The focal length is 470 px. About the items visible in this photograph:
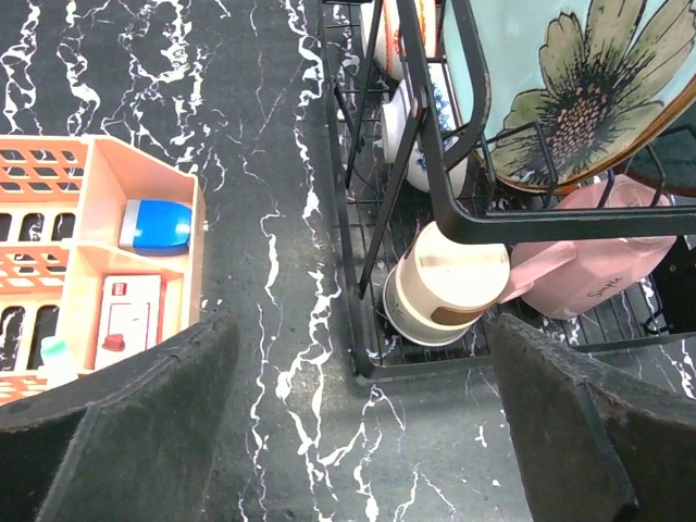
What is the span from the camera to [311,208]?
42.9 centimetres

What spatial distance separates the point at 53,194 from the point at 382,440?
32.7 centimetres

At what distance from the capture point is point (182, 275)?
353 millimetres

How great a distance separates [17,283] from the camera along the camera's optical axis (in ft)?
1.16

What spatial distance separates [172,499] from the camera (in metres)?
0.10

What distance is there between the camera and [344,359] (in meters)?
0.38

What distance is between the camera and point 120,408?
8.2cm

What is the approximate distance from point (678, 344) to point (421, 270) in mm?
292

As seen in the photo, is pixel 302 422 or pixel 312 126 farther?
pixel 312 126

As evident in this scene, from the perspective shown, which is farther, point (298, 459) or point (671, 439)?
point (298, 459)

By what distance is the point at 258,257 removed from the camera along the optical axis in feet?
1.33

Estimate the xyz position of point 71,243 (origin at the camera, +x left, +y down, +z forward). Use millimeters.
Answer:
(172, -11, 300)

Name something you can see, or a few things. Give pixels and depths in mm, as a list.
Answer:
- mug [583, 272]: 317 mm

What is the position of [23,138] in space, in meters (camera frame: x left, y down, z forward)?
(0.220, -0.083, 0.328)

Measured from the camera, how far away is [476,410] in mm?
371

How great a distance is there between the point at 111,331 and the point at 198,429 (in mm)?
242

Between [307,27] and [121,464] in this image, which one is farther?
[307,27]

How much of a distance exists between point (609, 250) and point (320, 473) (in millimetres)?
255
